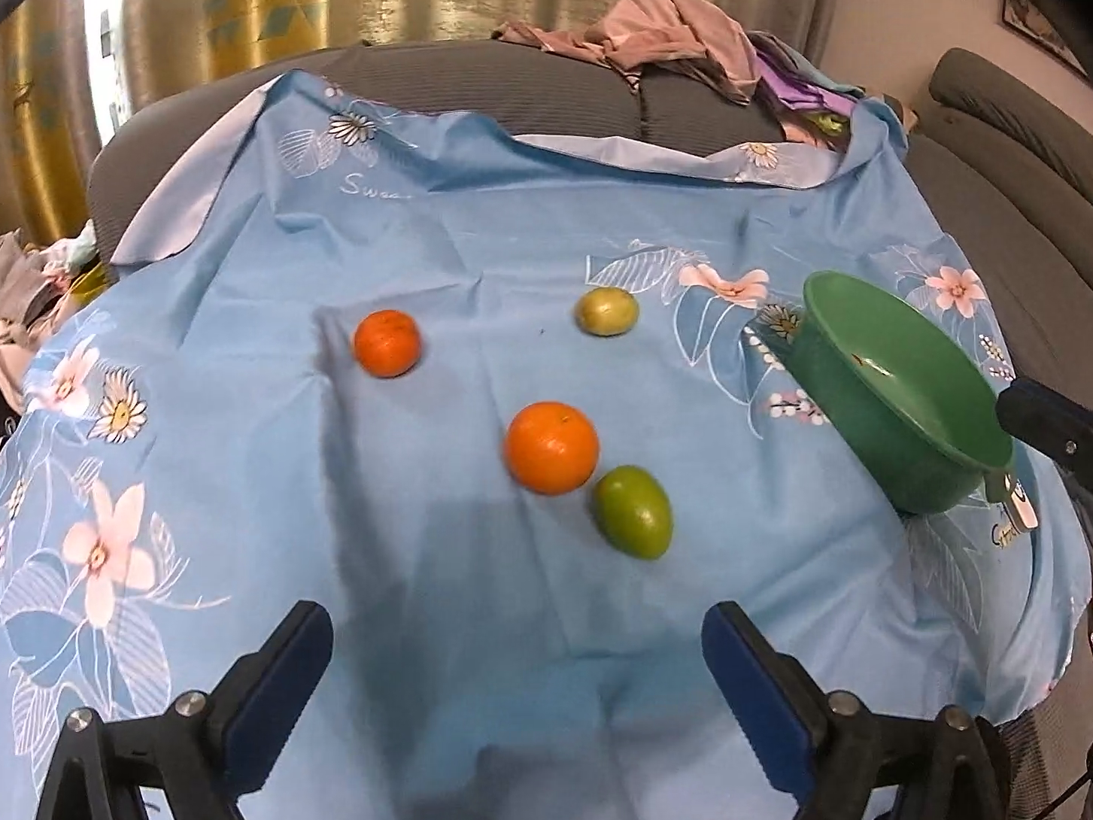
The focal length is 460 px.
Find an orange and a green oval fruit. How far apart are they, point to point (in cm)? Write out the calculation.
Orange: pixel (552, 448), depth ≈ 21.1 cm
Green oval fruit: pixel (632, 509), depth ≈ 20.3 cm
Gap in the image plane ≈ 4.5 cm
Depth gap = 21.1 − 20.3 = 0.8 cm
Straight-line distance = √(gap in the image plane² + depth gap²) = √(4.5² + 0.8²) = 4.6 cm
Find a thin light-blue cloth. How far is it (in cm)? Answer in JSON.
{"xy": [519, 763], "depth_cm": 13.2}
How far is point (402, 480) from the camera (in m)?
0.234
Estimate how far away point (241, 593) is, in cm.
18.5
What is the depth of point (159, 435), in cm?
22.7
